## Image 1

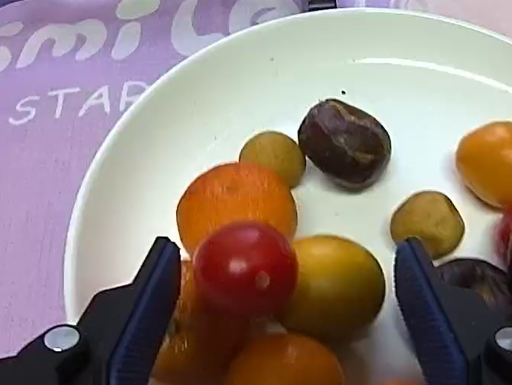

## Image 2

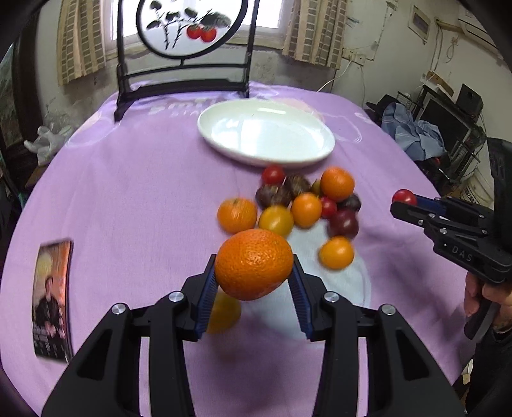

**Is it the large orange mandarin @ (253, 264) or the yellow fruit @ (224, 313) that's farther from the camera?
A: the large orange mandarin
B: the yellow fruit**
B: the yellow fruit

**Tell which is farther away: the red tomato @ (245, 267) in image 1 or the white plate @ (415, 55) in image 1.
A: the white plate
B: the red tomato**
A: the white plate

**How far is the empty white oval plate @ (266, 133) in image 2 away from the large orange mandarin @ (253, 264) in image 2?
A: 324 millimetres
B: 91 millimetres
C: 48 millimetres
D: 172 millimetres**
A: 324 millimetres

